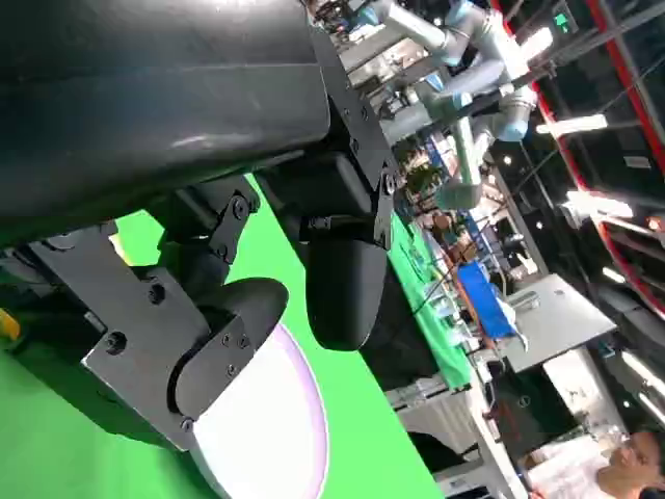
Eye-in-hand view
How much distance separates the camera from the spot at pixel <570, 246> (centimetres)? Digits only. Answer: 491.6
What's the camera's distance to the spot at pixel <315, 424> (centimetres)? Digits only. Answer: 41.7
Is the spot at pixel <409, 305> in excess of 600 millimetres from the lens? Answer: yep
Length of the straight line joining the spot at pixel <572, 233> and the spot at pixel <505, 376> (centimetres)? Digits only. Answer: 409.6
